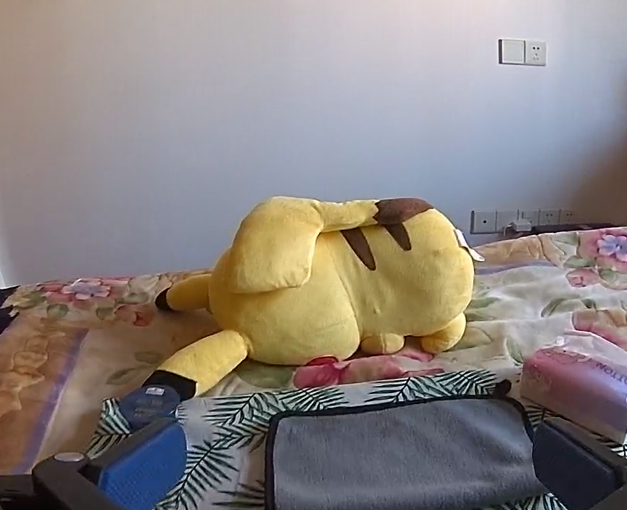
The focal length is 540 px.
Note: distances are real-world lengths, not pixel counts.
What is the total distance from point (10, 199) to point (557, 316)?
1.711 meters

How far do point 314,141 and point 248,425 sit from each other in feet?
3.943

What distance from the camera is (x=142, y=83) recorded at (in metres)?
1.561

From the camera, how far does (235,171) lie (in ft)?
5.519

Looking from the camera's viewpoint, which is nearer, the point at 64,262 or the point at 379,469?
the point at 379,469

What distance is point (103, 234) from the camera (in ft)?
5.688

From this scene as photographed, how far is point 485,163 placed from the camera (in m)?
1.701

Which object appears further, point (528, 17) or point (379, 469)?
point (528, 17)

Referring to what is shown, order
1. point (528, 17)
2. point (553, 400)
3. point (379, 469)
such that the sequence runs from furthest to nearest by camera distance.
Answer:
point (528, 17) → point (553, 400) → point (379, 469)

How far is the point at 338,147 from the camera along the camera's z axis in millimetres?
1669

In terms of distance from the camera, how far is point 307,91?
1.600 metres

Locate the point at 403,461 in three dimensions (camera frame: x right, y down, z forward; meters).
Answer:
(0.087, 0.204, 0.502)

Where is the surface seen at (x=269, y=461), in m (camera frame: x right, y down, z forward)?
(-0.047, 0.206, 0.515)

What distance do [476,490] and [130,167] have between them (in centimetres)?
150.6

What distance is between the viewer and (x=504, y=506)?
0.440m

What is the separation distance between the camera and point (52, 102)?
155.6 centimetres

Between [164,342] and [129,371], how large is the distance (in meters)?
0.085

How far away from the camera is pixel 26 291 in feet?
3.032

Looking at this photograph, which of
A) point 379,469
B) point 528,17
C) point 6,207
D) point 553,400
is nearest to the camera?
point 379,469

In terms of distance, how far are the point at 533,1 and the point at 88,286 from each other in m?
1.521

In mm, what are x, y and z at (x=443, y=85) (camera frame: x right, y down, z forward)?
(396, -535, 1604)

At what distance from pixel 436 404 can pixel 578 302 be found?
0.414m

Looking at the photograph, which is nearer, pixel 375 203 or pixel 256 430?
pixel 256 430
